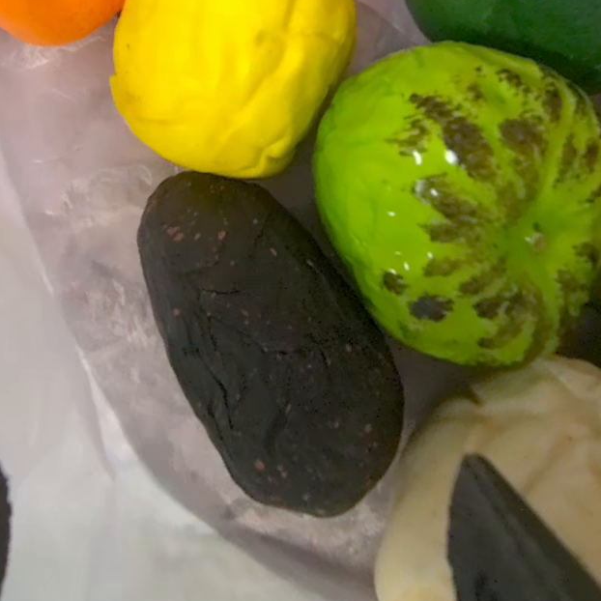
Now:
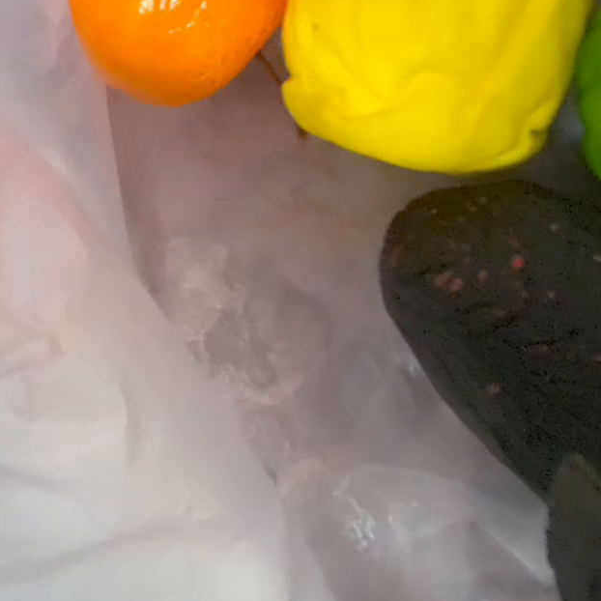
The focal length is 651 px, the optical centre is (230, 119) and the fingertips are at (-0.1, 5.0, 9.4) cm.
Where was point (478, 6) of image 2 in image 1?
[238, 64]
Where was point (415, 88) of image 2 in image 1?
[187, 110]
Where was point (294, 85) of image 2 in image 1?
[115, 79]
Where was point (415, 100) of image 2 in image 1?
[186, 119]
